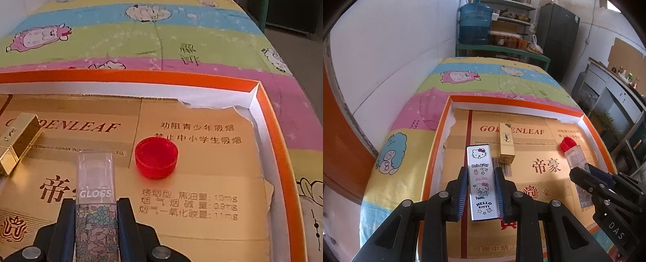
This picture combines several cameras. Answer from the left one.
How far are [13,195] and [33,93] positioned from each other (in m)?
0.125

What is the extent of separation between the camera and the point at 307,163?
195mm

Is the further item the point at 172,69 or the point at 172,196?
the point at 172,69

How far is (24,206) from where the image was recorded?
147 millimetres

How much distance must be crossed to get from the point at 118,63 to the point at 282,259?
0.259m

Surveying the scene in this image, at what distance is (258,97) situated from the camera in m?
0.212

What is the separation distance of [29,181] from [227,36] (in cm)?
34.7

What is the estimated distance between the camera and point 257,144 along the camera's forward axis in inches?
7.76

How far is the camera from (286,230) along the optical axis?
0.133 meters

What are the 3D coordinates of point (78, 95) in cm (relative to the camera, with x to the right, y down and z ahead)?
(-8.3, -3.7, 23.5)

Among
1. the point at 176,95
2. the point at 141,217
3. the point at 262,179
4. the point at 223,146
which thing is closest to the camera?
the point at 141,217

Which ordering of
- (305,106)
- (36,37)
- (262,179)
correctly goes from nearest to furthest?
(262,179) → (305,106) → (36,37)

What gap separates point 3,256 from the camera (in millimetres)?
120

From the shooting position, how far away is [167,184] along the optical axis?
0.553 feet

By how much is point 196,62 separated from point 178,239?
217mm

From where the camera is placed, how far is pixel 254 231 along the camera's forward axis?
147 millimetres

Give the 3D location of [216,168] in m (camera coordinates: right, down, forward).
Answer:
(0.043, 0.027, 0.180)

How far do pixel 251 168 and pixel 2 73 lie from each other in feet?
0.848

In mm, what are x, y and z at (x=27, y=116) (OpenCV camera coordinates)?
(-114, -14, 189)

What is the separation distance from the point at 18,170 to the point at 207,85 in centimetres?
17.8

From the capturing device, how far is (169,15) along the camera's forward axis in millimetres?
418

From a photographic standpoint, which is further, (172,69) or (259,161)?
(172,69)

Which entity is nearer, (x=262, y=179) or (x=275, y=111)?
(x=262, y=179)
